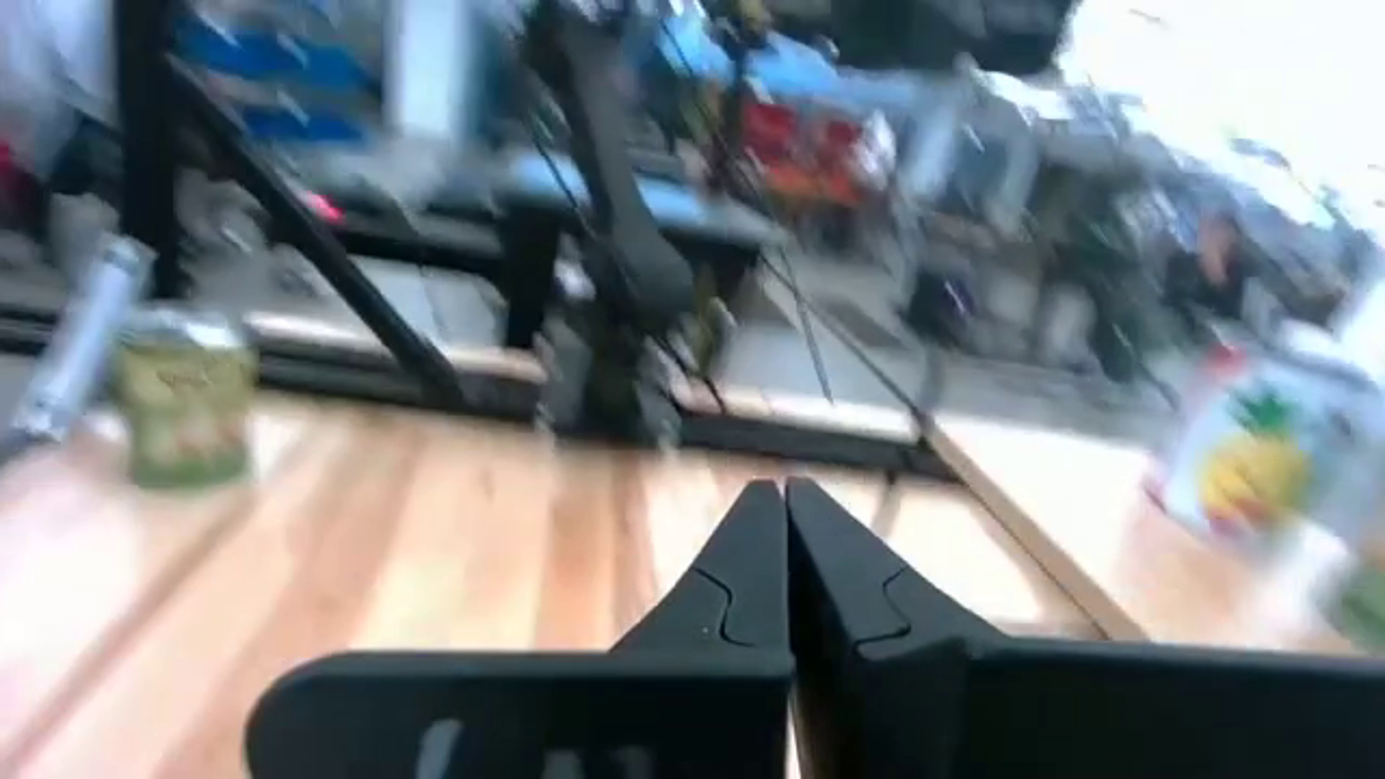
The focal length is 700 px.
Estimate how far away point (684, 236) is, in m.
1.053
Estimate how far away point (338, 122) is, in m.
3.843
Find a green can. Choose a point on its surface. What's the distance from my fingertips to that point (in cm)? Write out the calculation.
Where the fingertips would meet: at (767, 511), depth ≈ 10.9 cm
Green can: at (185, 358), depth ≈ 40.9 cm
Forward = object depth − fingertip depth = 40.9 − 10.9 = 30.0 cm
Right of the fingertips ≈ -31.3 cm
Down from the fingertips ≈ -3.8 cm
Straight-line distance = √(forward² + right² + down²) = √(30.0² + (-31.3)² + (-3.8)²) = 43.5 cm
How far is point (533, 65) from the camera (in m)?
0.632
